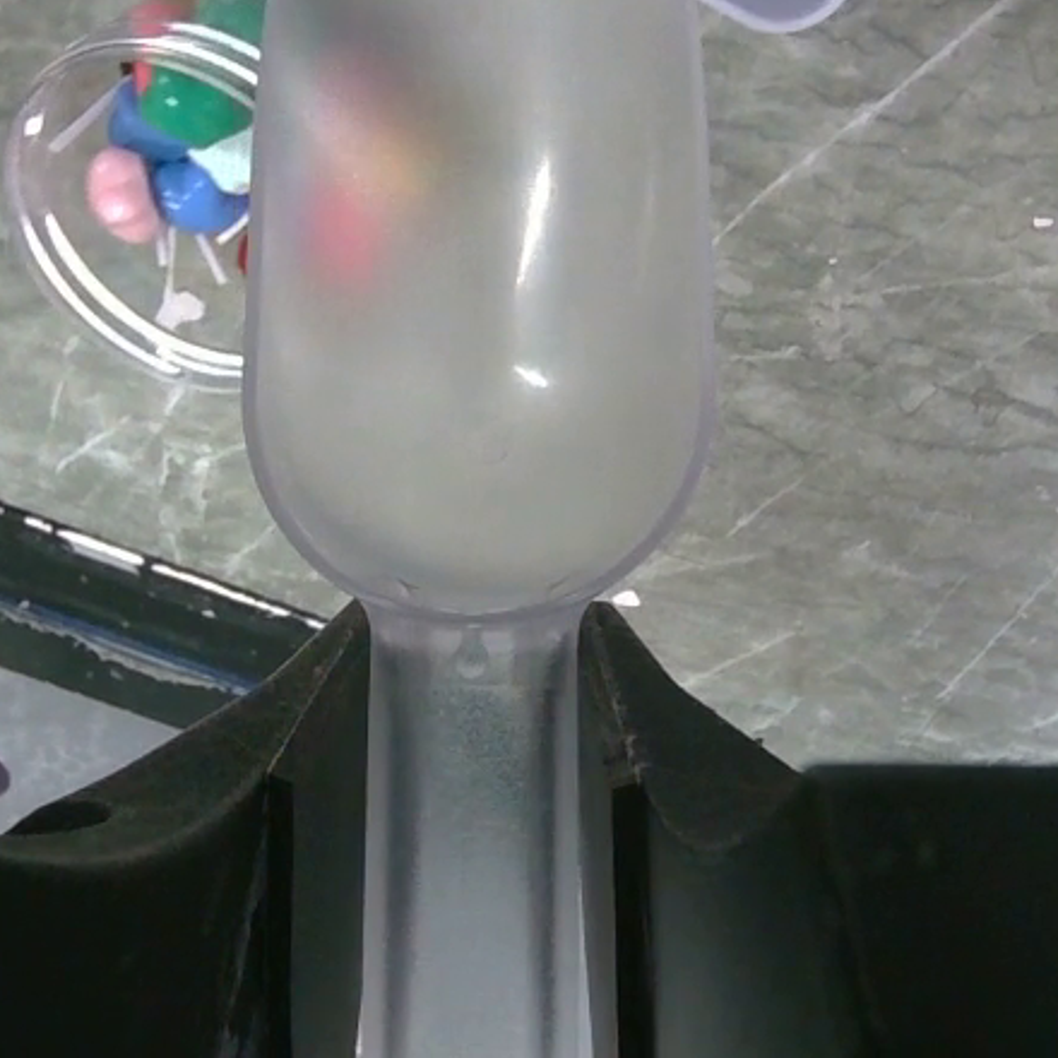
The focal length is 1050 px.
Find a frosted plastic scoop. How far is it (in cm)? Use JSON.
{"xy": [482, 246], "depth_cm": 12.8}
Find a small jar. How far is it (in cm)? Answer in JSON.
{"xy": [128, 147], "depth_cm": 24.4}
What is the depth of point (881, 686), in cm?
37.1
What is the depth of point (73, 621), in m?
0.451
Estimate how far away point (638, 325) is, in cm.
12.9
